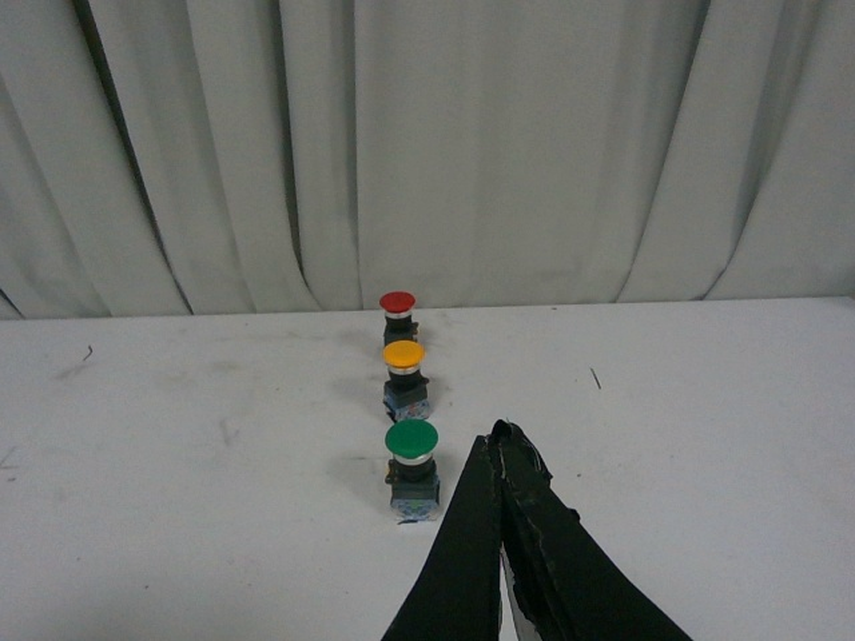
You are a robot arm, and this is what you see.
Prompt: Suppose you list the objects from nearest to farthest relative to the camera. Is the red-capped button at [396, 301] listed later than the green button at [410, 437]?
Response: Yes.

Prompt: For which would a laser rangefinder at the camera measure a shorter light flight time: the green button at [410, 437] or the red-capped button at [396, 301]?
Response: The green button.

